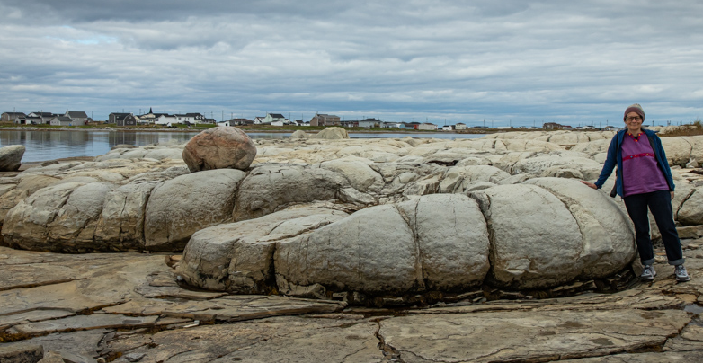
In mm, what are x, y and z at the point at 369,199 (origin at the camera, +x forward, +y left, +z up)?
(10310, -348, -369)

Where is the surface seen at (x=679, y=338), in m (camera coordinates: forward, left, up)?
(4.49, -2.82, -1.35)

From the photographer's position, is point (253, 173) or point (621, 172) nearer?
point (621, 172)

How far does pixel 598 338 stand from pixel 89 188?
918 centimetres

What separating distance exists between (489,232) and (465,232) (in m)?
0.35

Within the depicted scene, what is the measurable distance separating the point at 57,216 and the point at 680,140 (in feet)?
55.7

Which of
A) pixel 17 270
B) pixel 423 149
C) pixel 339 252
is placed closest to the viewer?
pixel 339 252

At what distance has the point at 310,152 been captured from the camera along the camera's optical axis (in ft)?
60.7

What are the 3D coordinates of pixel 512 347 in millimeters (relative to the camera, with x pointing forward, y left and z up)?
(4496, -1399, -1440)

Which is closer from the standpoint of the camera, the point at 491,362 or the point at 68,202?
the point at 491,362

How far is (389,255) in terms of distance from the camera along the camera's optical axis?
244 inches

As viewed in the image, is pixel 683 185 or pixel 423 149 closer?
pixel 683 185

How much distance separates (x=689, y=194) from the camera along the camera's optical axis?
8235 mm

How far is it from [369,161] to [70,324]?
8169 millimetres

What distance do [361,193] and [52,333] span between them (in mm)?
6296

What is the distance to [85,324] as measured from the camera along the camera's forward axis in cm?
570

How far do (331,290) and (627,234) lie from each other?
380 cm

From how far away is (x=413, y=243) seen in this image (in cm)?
630

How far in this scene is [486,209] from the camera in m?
6.67

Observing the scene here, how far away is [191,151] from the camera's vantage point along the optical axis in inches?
424

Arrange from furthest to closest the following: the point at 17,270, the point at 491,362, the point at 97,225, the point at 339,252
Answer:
the point at 97,225 > the point at 17,270 > the point at 339,252 > the point at 491,362

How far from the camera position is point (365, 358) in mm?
4490

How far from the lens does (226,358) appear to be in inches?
180
